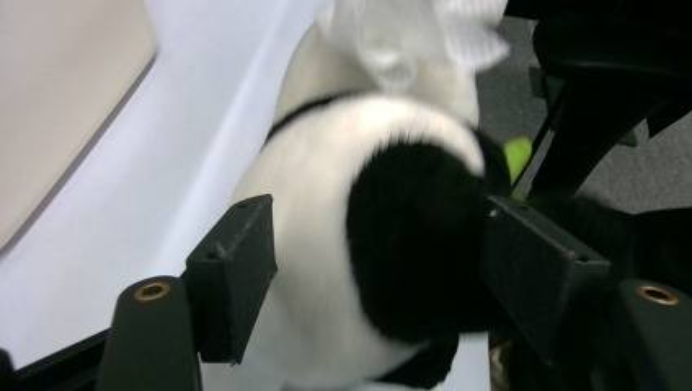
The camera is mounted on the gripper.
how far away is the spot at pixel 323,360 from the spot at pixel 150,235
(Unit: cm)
About 16.8 centimetres.

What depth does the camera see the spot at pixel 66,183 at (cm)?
About 25.4 centimetres.

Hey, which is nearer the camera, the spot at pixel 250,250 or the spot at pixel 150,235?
The spot at pixel 250,250.

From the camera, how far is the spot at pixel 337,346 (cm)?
About 12.9 centimetres.

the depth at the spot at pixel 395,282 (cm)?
About 12.3 centimetres.

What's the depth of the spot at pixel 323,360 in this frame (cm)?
About 13.2 centimetres.

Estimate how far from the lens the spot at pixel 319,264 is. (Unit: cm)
About 12.8 centimetres.

